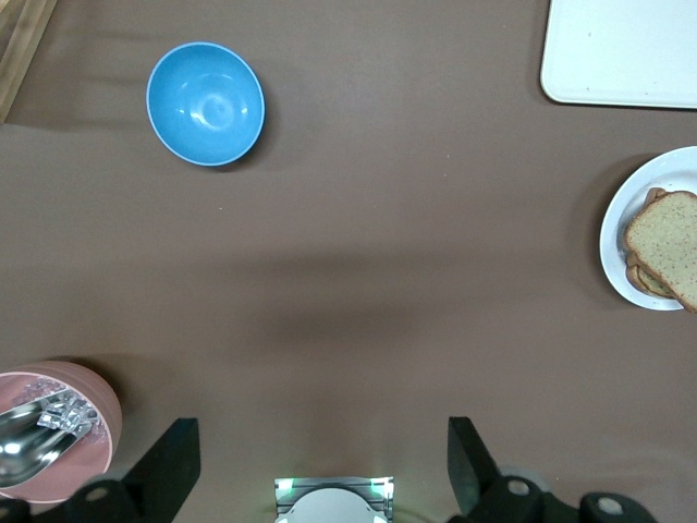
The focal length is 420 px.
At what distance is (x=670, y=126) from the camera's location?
55.6 centimetres

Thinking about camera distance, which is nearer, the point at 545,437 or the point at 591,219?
the point at 591,219

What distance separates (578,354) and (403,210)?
0.352 meters

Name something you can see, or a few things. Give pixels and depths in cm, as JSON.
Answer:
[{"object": "plate", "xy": [623, 218], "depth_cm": 57.9}]

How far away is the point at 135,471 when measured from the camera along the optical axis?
11.6 centimetres

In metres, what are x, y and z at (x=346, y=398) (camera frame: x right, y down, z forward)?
(-0.008, 0.202, 0.645)

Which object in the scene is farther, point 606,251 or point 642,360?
point 642,360

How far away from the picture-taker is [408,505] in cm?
70.1

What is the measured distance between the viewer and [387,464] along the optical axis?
0.678 metres

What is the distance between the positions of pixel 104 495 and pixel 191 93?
0.506m

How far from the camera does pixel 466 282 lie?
0.602 m

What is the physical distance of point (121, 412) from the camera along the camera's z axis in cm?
63.8

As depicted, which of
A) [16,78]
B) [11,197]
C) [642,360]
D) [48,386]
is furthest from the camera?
[642,360]

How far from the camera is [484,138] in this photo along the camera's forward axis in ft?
1.809

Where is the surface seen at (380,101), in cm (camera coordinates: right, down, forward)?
(3.6, -20.9, 53.5)

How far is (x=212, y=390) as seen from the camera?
2.083 feet

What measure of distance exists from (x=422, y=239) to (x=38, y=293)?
542mm

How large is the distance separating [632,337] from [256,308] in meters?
0.563
